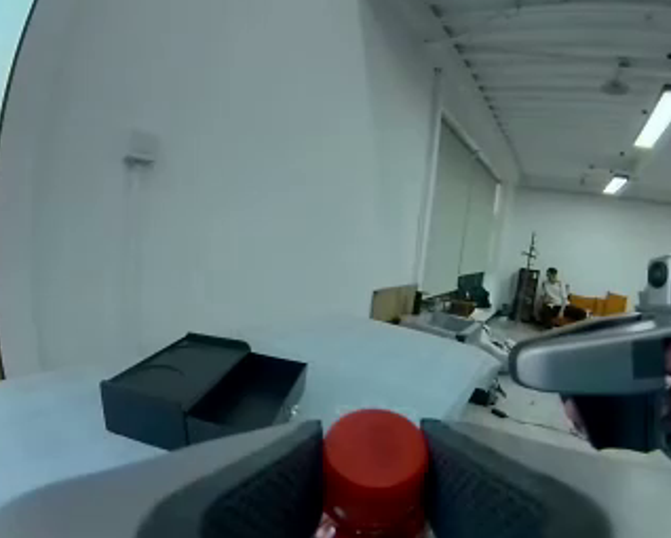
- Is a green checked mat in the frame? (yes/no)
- No.
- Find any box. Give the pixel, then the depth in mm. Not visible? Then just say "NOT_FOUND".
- (x=199, y=385), 443 mm
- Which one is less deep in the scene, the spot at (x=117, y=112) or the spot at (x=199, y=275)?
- The spot at (x=117, y=112).
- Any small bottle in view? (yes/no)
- Yes.
